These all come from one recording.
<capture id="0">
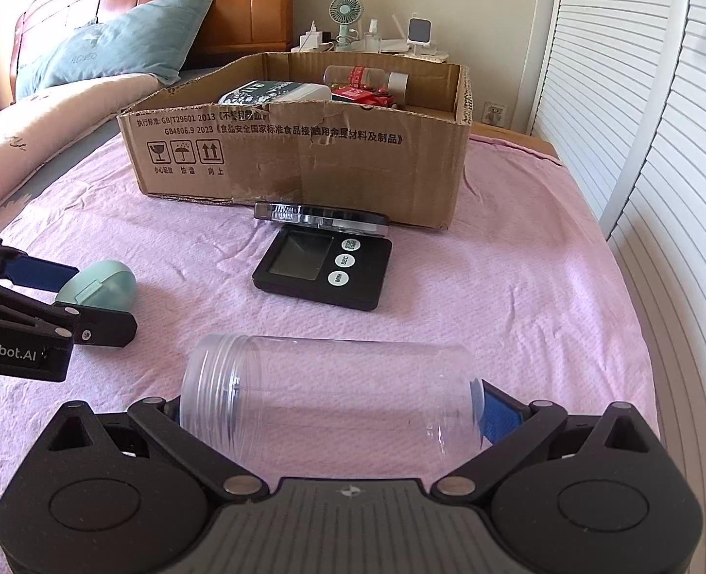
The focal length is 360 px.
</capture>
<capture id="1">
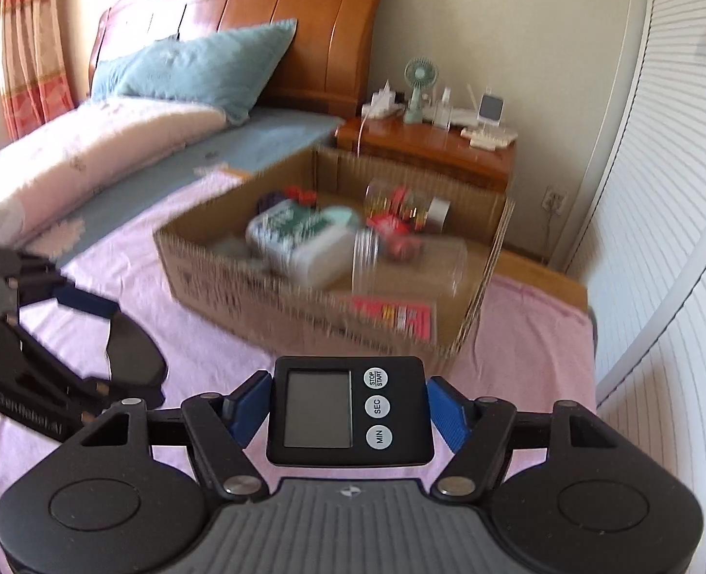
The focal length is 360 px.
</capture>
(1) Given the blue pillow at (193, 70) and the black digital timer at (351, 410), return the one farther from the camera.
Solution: the blue pillow
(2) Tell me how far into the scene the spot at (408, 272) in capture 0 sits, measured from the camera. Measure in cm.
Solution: 20.6 centimeters
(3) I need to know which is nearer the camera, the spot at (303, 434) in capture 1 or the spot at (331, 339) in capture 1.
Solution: the spot at (303, 434) in capture 1
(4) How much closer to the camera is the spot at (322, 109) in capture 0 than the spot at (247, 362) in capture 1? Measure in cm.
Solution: 8.5 centimeters
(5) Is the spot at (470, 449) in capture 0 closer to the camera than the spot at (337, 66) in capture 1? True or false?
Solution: true
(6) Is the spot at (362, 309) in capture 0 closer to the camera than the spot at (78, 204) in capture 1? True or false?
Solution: true
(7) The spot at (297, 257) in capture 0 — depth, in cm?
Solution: 20.4 centimeters
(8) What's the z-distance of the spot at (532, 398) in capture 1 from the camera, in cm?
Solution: 25.9 centimeters
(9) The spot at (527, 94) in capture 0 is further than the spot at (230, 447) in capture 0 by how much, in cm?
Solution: 95.6 centimeters
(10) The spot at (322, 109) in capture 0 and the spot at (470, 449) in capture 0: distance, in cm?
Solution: 18.3 centimeters
